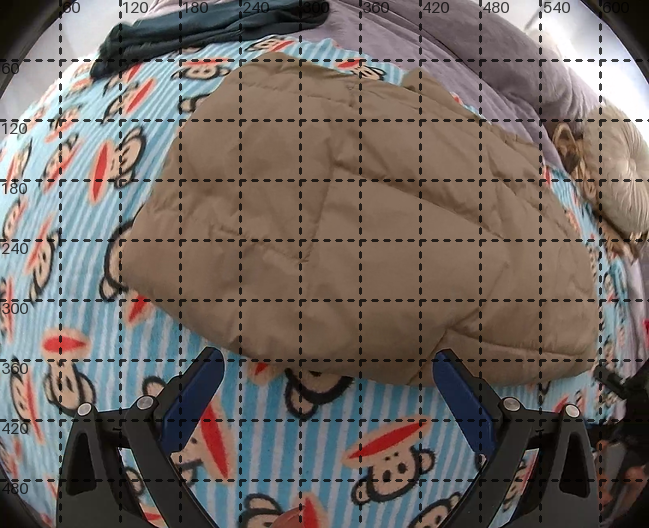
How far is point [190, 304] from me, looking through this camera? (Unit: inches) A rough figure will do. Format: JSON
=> {"estimate_in": 5}
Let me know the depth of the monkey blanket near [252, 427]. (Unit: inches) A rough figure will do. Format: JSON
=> {"estimate_in": 5}
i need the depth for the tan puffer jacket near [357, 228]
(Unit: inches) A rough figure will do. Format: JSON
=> {"estimate_in": 5}
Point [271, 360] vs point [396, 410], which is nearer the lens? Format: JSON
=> {"estimate": "point [271, 360]"}
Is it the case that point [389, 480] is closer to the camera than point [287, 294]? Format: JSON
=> {"estimate": false}
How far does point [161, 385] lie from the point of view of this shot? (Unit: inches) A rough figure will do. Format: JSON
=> {"estimate_in": 5}
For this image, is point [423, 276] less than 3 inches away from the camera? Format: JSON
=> {"estimate": false}
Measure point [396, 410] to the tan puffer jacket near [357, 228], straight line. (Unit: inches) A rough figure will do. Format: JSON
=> {"estimate_in": 5}
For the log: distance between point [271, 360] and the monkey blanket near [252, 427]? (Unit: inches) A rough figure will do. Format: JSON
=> {"estimate_in": 2}
